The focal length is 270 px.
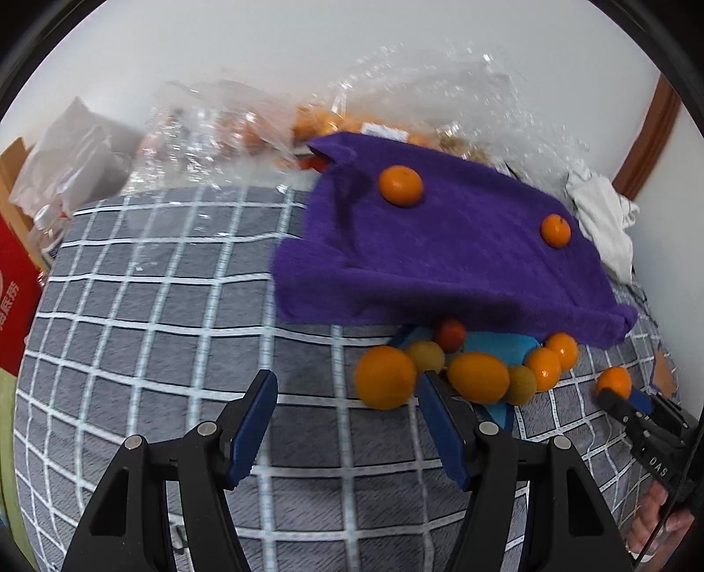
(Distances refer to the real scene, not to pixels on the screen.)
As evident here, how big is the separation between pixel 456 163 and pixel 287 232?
0.218 metres

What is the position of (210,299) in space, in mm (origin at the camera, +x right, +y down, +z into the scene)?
(-91, -4, 164)

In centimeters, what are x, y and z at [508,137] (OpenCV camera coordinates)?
(24.8, -25.9, 30.2)

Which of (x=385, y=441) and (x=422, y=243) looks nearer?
(x=385, y=441)

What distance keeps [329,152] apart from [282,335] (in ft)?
0.555

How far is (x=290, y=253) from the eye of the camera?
0.449ft

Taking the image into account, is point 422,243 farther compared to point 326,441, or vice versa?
point 422,243

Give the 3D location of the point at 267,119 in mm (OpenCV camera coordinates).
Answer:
(-87, -202, 232)

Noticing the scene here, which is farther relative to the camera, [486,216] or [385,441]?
[486,216]

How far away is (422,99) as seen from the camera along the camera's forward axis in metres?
0.287

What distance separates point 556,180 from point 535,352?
0.397 metres

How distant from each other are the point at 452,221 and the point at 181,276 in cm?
24.3

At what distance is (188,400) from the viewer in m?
0.128

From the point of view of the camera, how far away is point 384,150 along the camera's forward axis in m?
0.257

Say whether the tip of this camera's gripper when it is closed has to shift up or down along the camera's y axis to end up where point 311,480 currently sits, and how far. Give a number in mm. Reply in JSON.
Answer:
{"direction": "down", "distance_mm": 54}

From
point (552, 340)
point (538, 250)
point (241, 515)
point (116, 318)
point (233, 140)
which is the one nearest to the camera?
point (241, 515)

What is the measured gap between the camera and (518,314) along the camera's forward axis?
6.54 inches

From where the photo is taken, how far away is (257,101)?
0.237 m

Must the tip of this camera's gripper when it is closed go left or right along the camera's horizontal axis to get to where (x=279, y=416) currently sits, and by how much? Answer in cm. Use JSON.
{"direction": "left", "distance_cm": 3.6}

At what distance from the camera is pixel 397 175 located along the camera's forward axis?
22.0 cm

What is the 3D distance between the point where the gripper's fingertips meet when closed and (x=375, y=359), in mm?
17

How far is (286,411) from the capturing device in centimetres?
13.4

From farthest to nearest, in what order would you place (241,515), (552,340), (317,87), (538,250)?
(317,87) > (538,250) > (552,340) > (241,515)

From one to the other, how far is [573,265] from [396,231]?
0.248m

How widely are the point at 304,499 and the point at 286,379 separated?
6.7 cm

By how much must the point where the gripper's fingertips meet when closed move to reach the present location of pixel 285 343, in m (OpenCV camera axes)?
(-0.036, -0.013, 0.023)

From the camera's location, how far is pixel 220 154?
211 mm
